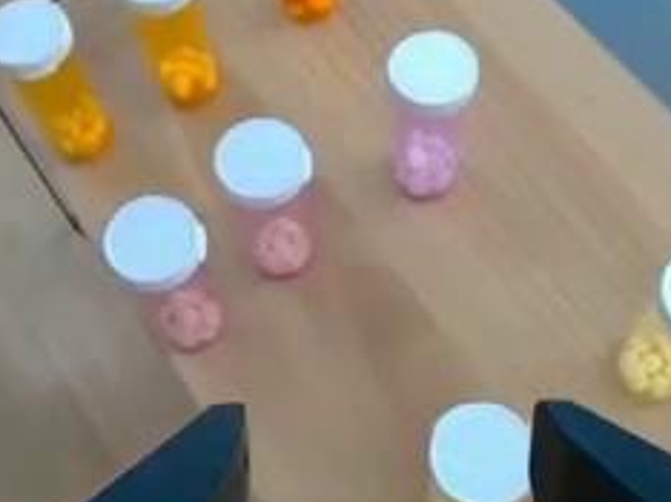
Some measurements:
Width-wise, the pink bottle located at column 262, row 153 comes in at twenty-two millimetres.
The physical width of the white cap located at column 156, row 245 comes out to twenty-eight millimetres.
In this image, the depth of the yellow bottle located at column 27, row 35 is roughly two hundred ninety millimetres.
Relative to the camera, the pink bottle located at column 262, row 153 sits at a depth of two hundred sixty-five millimetres.
